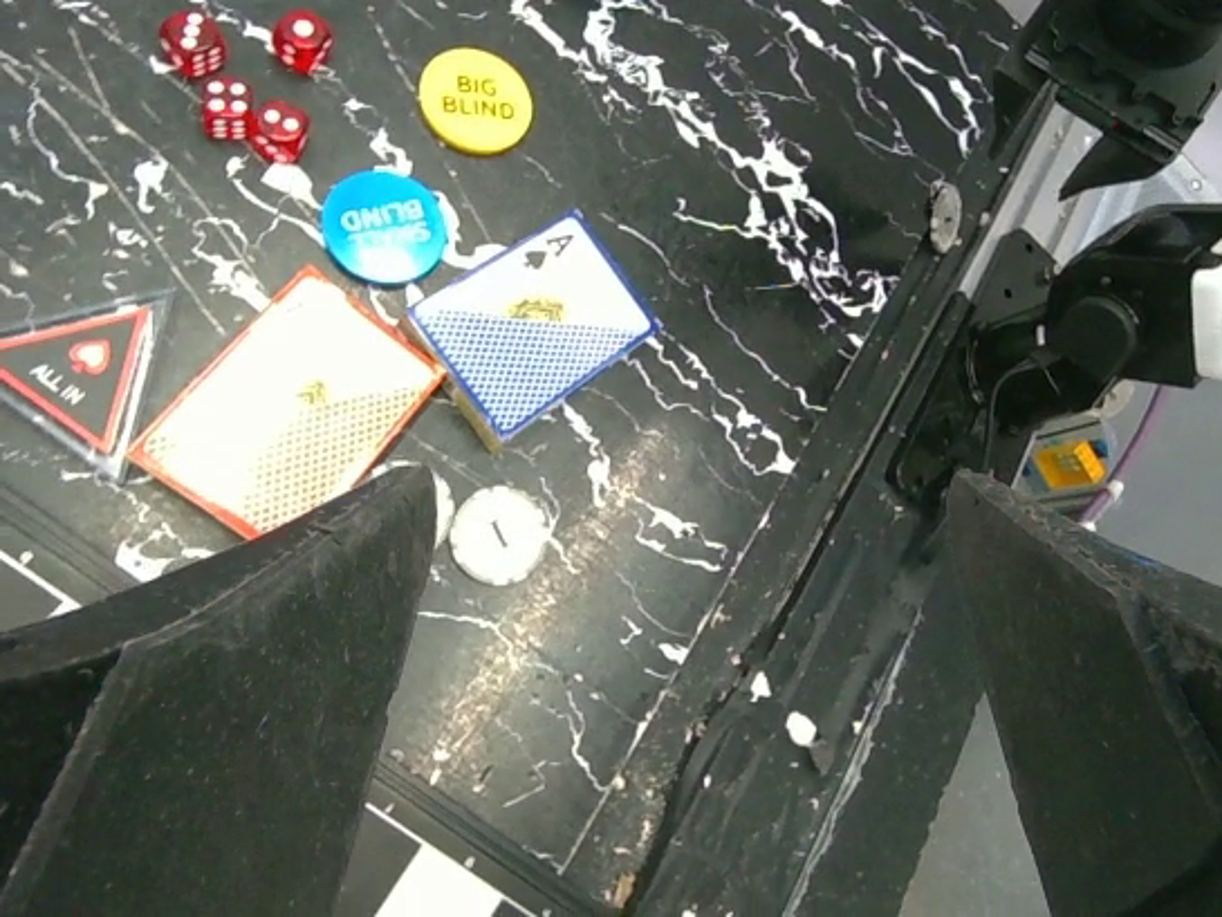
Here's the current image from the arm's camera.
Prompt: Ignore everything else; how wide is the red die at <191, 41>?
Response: Approx. 23 millimetres.

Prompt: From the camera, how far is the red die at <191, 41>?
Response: Approx. 333 millimetres.

